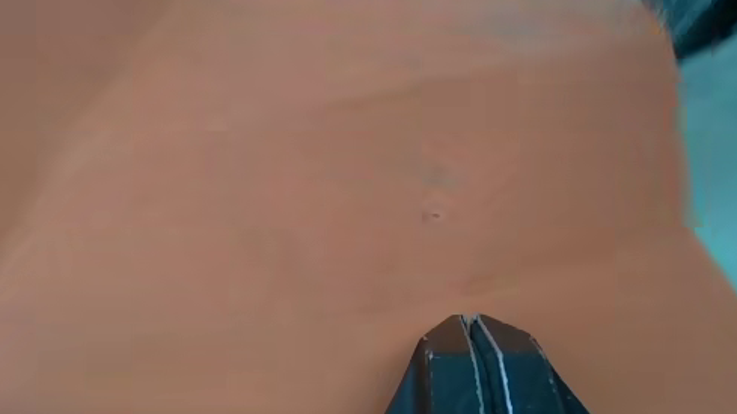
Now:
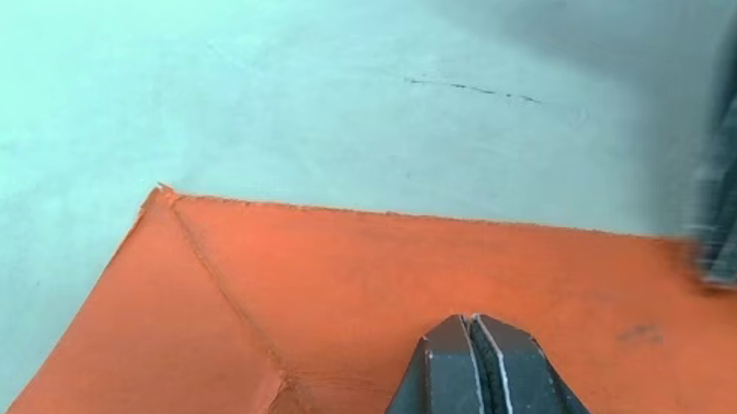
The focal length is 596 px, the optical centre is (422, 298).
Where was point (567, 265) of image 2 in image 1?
hidden
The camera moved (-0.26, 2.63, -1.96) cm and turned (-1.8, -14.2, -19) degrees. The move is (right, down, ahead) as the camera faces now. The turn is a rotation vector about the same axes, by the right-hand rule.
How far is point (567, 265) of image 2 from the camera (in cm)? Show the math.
Same point in image 1: hidden, so can't triangulate
Estimated depth ≈ 11.4 cm
